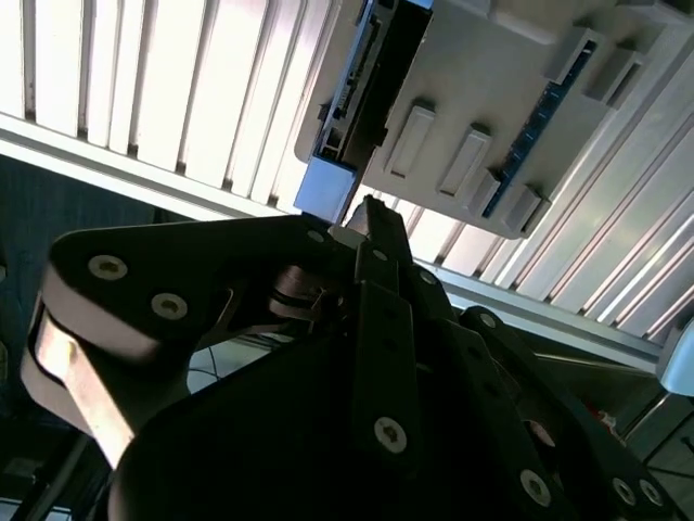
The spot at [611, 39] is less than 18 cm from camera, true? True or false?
false

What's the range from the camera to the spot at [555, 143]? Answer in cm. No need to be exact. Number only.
32

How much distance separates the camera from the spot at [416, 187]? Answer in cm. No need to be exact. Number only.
35

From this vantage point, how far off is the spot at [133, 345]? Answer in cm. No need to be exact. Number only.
7

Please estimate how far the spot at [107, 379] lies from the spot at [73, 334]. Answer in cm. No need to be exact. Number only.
1

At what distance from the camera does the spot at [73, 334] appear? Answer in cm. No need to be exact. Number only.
7

